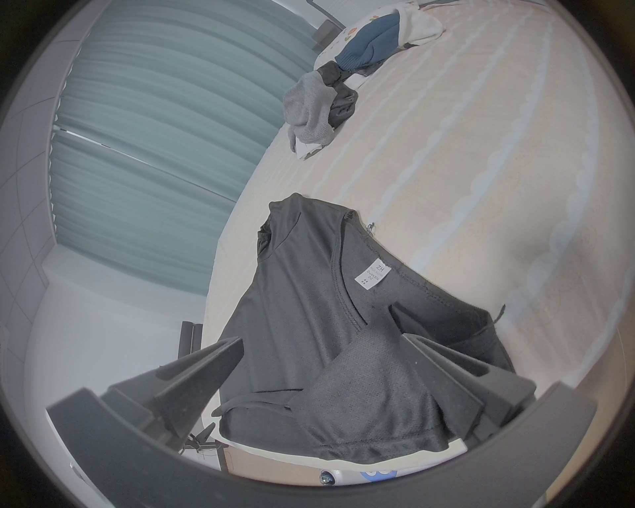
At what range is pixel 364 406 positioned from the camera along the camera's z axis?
4.34 inches

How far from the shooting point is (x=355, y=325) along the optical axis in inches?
6.10

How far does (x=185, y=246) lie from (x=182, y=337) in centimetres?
111.2

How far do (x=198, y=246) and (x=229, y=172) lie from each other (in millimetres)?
960

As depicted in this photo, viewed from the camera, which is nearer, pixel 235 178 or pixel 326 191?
pixel 326 191

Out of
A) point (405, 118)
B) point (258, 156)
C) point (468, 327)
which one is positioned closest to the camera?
point (468, 327)

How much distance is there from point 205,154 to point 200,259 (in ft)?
4.136

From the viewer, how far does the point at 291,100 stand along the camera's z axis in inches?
12.53

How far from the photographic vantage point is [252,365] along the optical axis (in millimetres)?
285

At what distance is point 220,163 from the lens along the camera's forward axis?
4.111ft

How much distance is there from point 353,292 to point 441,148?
183mm

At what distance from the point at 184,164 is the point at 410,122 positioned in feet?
5.594

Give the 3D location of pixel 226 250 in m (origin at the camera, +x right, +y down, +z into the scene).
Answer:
(-0.518, -0.022, 0.908)

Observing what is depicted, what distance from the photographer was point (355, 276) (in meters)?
0.179

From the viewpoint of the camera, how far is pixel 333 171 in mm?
283

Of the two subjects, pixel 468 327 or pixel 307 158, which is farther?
pixel 307 158

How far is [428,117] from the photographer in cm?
15.7

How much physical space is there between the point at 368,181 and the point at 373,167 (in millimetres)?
24

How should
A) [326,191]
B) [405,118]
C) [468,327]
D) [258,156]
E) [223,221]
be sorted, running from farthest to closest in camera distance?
1. [223,221]
2. [258,156]
3. [326,191]
4. [405,118]
5. [468,327]

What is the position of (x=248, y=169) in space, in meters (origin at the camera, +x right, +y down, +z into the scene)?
(-0.612, -0.751, 1.366)

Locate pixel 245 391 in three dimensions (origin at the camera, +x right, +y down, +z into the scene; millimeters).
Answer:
(-144, 278, 273)

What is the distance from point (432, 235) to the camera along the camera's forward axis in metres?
0.130

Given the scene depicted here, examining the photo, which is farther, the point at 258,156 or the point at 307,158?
the point at 258,156
